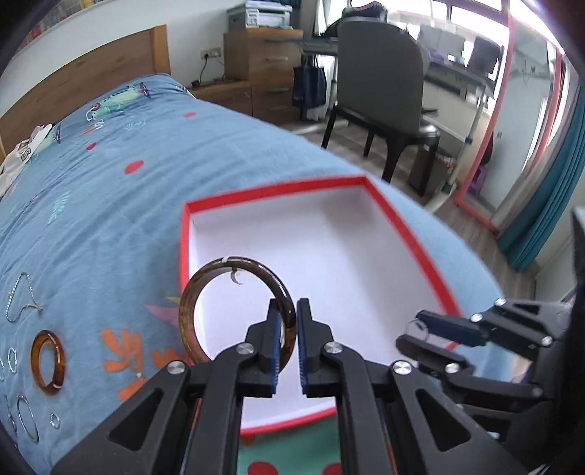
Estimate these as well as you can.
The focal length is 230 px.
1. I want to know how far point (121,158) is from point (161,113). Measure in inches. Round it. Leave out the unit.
13
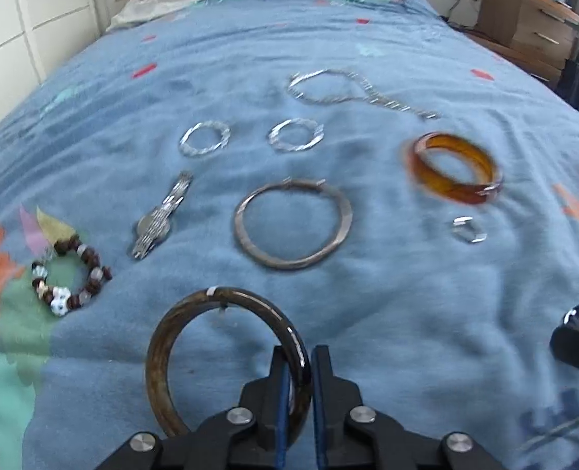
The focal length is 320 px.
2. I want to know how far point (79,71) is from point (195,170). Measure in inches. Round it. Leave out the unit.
25
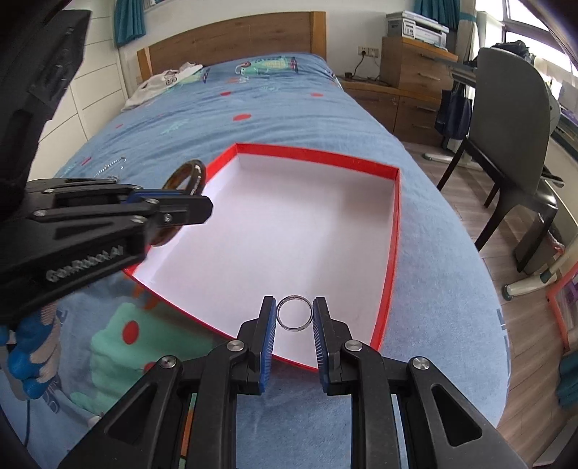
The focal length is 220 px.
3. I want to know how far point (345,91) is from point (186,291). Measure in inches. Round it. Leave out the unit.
60
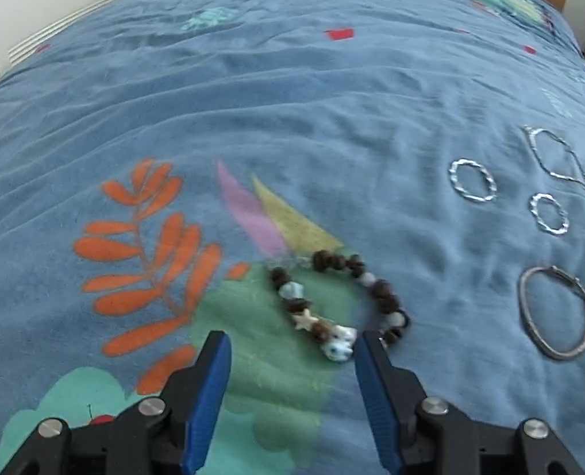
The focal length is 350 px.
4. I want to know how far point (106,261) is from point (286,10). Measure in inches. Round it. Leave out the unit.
18
